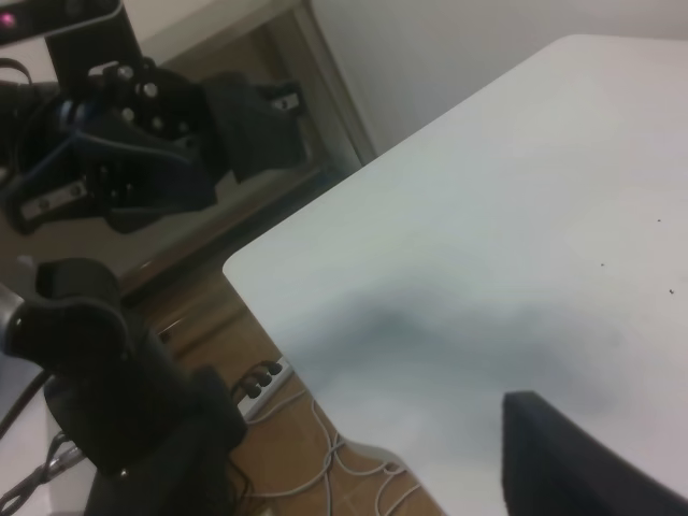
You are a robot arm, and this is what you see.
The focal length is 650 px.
How far apart, point to point, are the spot at pixel (x=531, y=146) and the spot at pixel (x=593, y=332) (millimetres)? Digits only.
311
Find the depth of the spot at pixel (x=464, y=490). (Unit: millimetres) Digits only.
432
From this vantage point, how far off is the spot at pixel (x=593, y=332) (millimetres)? Digits only.
498
Report the depth value at the spot at pixel (x=407, y=440). (Unit: millimetres) Digits only.
483
What is the depth value of the spot at pixel (x=655, y=204) (millimetres)? Digits only.
585
Tell me how far into the scene the spot at pixel (x=436, y=359) sits, measured from the camera. (Unit: millimetres) Digits only.
538
